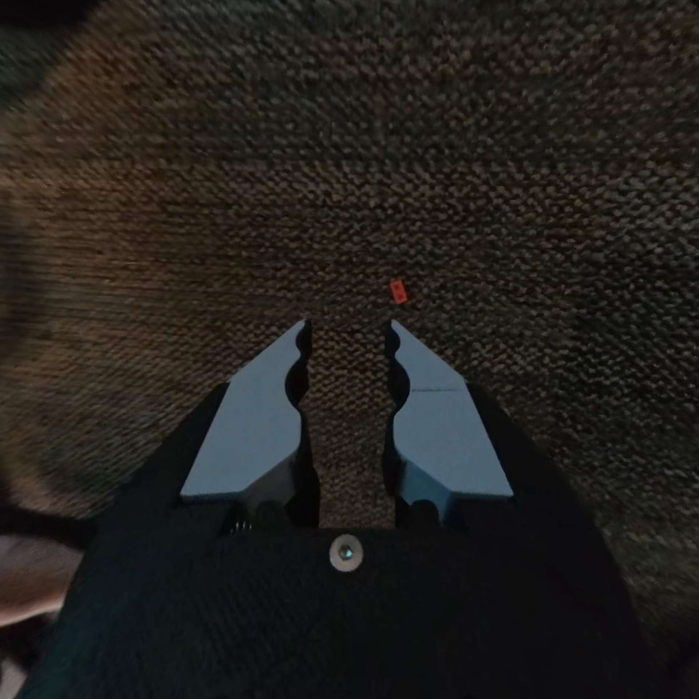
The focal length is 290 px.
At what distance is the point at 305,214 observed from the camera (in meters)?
0.218

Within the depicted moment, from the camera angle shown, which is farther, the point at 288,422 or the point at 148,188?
the point at 148,188

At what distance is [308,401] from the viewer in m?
0.253

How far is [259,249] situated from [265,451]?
0.194m

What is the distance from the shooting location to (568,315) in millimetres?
209

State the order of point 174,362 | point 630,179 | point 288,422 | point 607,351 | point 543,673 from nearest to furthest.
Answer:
point 543,673, point 288,422, point 630,179, point 607,351, point 174,362

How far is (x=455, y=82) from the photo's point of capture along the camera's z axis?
18.6 cm

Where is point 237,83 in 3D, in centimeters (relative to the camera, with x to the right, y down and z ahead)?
(-7.8, -18.5, 20.4)

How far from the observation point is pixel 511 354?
0.221 m

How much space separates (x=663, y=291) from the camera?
197mm

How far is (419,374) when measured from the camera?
0.098 m

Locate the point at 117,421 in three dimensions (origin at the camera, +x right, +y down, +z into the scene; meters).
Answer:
(-0.227, 0.070, 0.287)

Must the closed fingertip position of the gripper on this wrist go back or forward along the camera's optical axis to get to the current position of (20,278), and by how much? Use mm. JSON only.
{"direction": "forward", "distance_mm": 111}

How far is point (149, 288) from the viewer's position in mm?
249

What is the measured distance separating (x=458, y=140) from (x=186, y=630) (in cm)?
25.2

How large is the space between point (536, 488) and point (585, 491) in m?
0.243

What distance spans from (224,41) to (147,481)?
0.906ft

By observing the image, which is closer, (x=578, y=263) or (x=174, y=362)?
(x=578, y=263)

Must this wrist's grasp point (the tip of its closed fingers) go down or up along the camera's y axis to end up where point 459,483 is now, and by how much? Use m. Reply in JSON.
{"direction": "down", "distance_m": 0.043}

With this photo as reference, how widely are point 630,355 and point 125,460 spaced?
449mm

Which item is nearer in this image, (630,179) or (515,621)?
(515,621)

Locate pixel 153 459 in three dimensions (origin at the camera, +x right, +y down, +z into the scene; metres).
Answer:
(-0.047, 0.026, 0.070)

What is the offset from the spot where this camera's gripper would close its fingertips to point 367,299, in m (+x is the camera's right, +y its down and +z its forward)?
(0.014, -0.025, 0.073)

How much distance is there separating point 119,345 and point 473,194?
1.043 feet

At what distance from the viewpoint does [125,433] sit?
0.947 feet

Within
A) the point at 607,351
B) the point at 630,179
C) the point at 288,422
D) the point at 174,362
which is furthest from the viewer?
the point at 174,362

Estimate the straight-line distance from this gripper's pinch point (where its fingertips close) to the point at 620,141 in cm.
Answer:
20.6
